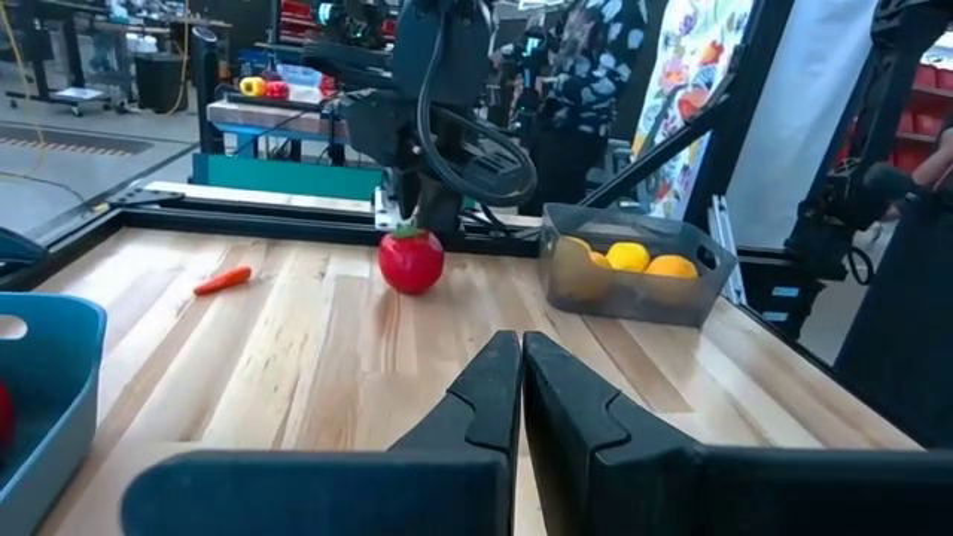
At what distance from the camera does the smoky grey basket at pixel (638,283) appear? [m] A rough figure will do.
approx. 0.50m
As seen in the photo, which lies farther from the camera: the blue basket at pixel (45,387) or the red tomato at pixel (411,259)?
the red tomato
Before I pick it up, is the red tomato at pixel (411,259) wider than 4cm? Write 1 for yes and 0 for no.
1
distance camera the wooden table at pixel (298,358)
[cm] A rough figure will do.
approx. 38cm
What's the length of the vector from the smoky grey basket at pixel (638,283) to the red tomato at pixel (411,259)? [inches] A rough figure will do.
approx. 9in
